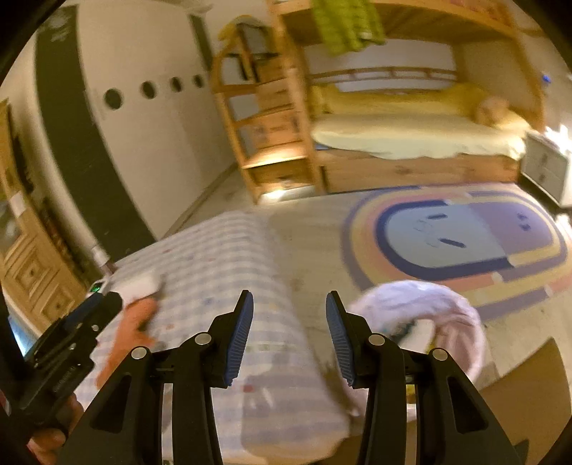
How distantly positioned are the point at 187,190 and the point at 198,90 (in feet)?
3.598

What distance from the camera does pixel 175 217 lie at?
152.0 centimetres

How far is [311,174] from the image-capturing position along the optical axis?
1410 mm

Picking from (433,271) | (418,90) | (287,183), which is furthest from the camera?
(418,90)

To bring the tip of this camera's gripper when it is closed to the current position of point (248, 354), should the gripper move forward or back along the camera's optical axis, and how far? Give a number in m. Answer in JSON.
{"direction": "forward", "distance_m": 0.085}

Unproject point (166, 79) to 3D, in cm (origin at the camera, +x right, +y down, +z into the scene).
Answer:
(-103.0, -137.4, 125.0)

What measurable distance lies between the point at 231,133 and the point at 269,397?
1345 millimetres

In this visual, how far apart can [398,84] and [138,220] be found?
2.783 metres

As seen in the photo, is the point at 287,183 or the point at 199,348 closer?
the point at 199,348

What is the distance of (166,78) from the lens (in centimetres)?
124.6

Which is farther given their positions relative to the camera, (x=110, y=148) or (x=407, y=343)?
(x=110, y=148)

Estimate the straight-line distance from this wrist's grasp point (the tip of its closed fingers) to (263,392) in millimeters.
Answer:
121

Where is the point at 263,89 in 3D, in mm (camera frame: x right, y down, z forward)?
(-218, -1324, 1549)

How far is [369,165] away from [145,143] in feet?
4.857

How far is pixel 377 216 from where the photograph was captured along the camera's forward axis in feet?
3.381

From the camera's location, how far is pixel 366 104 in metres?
1.680

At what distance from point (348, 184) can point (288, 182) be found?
43.0 centimetres

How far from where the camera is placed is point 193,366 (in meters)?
0.061

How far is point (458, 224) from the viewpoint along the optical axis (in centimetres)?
82.0

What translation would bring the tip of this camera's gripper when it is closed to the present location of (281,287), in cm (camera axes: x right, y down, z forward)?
(-1.3, 3.4, 22.0)

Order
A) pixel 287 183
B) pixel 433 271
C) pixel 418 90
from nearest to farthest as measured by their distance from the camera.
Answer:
pixel 433 271
pixel 287 183
pixel 418 90

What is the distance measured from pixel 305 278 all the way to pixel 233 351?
786 millimetres

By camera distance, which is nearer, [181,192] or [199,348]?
[199,348]

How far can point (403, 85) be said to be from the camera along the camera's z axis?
1.748 m

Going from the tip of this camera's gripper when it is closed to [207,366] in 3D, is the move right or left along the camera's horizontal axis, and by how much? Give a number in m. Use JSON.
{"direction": "left", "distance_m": 0.030}

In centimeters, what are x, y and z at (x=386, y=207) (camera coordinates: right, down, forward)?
(51.2, -18.9, 106.9)

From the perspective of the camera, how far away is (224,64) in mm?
1919
